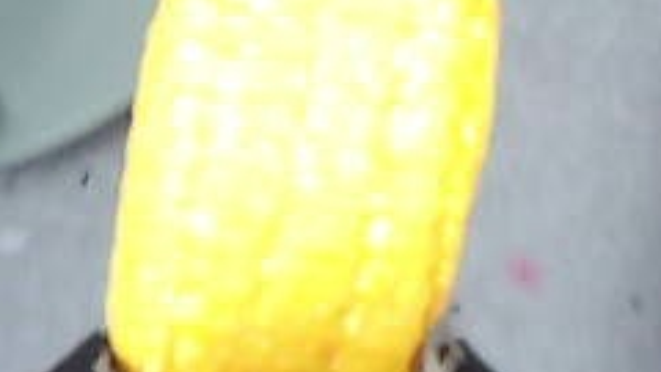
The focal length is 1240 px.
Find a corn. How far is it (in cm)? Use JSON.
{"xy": [312, 106], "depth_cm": 11.5}
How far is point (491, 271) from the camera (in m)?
0.418
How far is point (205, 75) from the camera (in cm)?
11.5
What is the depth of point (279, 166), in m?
0.114
